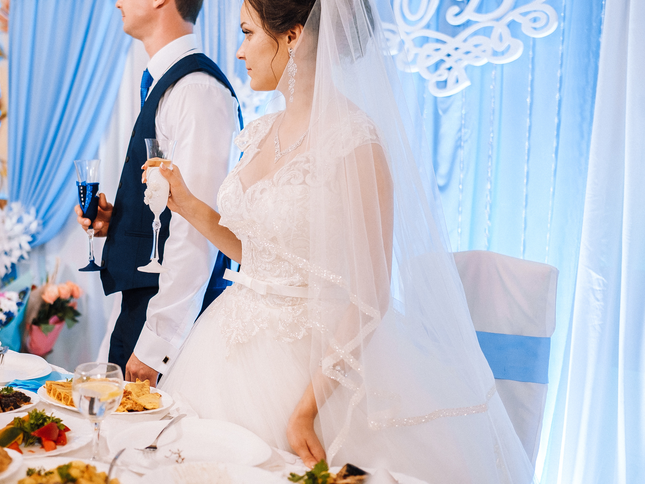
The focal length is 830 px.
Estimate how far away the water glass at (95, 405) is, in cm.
143.0
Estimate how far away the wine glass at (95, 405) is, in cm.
143.0
